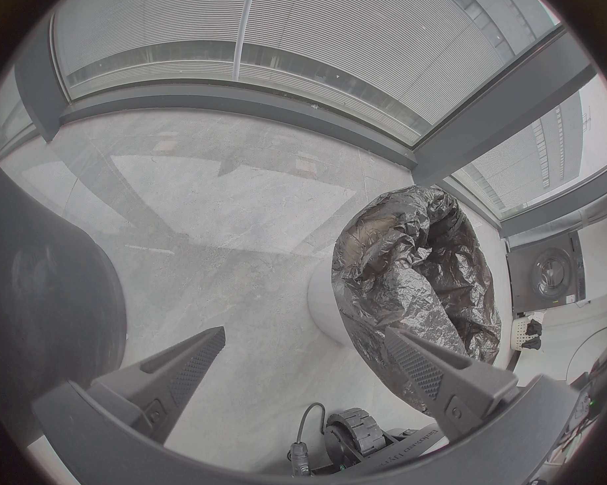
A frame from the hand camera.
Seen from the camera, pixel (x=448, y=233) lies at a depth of seven inches.
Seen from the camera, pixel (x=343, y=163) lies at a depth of eighteen inches.
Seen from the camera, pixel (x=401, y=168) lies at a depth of twenty-two inches.
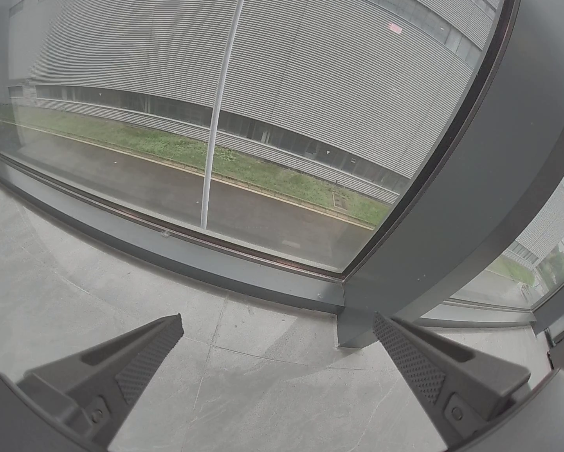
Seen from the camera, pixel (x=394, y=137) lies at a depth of eleven inches.
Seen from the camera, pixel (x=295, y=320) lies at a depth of seventeen inches.
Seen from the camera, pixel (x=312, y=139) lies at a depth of twelve inches.
